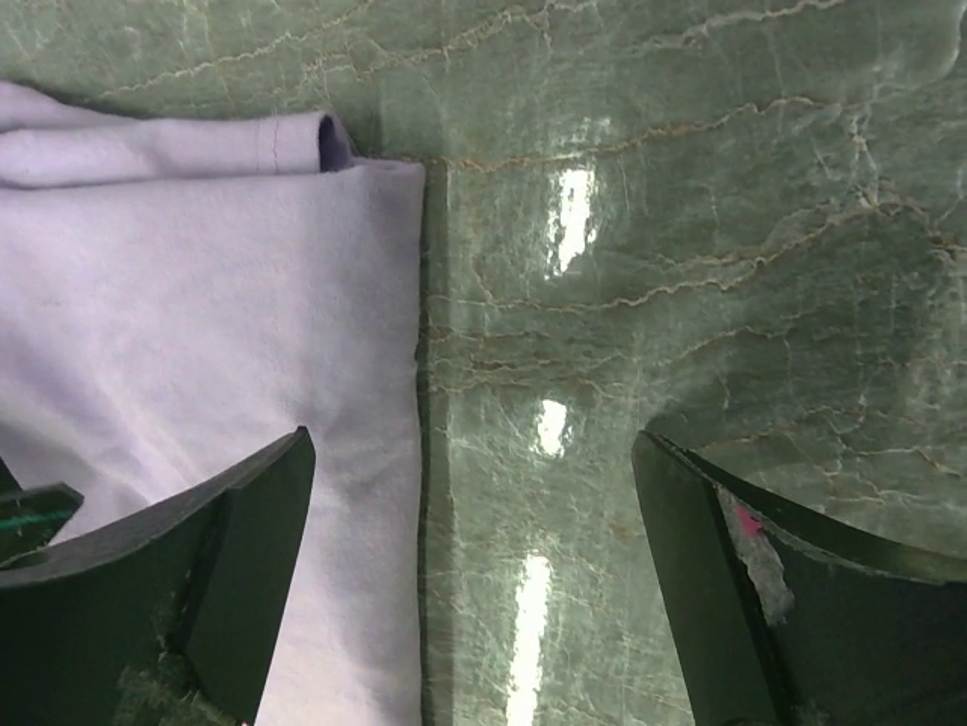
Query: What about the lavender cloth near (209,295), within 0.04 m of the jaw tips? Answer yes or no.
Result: No
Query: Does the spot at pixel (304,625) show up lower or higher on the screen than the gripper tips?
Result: Lower
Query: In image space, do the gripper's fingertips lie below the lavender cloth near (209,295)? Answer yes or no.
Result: Yes
